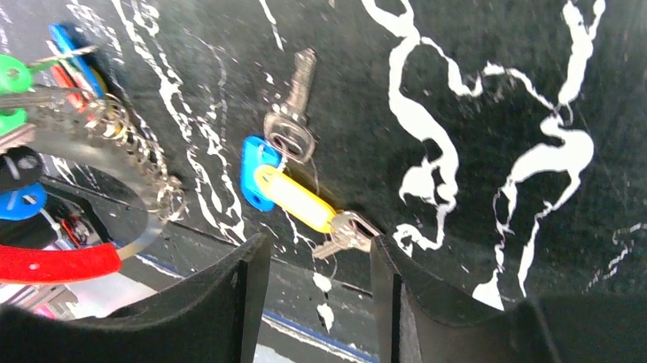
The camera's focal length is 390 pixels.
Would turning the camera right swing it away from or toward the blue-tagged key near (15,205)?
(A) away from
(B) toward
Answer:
A
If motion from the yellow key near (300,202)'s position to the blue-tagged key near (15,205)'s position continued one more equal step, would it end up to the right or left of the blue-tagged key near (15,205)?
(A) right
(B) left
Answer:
B
